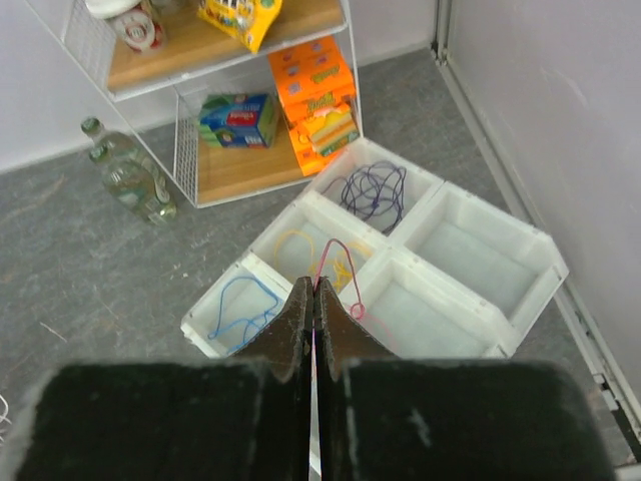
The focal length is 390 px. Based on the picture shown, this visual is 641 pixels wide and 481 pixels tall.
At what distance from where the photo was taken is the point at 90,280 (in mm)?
650

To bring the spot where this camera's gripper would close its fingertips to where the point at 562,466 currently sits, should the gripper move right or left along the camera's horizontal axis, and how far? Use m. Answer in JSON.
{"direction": "right", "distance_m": 0.021}

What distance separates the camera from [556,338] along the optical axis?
0.473 meters

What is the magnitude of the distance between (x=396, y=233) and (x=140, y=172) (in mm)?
388

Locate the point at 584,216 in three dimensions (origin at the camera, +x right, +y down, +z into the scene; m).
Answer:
(0.327, -0.030, 0.478)

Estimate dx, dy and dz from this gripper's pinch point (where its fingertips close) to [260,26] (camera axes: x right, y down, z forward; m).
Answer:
(-0.059, -0.246, 0.263)

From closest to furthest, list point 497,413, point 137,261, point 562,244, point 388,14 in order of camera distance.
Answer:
point 497,413 < point 562,244 < point 137,261 < point 388,14

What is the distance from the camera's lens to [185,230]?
2.154 feet

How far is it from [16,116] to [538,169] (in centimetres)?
93.0

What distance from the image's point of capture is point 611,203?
1.385 ft

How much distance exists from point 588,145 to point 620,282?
15.9 cm

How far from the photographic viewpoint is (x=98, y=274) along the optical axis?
2.140ft

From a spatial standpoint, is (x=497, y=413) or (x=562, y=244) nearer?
(x=497, y=413)

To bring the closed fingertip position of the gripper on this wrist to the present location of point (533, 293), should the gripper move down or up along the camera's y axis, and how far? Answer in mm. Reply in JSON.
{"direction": "down", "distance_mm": 44}

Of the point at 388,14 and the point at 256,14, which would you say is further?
the point at 388,14

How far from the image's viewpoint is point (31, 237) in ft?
2.365

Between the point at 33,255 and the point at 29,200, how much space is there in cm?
13.7

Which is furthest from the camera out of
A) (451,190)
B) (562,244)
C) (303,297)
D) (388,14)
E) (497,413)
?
(388,14)

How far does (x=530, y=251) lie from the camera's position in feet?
1.574

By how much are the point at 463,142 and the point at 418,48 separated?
250 mm

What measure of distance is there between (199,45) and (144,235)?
0.344 meters

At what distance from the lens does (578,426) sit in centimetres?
3.1

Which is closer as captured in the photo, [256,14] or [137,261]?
[256,14]

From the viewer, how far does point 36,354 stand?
0.606 m

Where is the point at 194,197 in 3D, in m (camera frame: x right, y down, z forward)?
(-0.212, -0.074, 0.669)

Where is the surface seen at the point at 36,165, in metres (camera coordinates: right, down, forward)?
(-0.592, -0.158, 0.813)

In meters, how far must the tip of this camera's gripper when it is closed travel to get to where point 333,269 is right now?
0.420
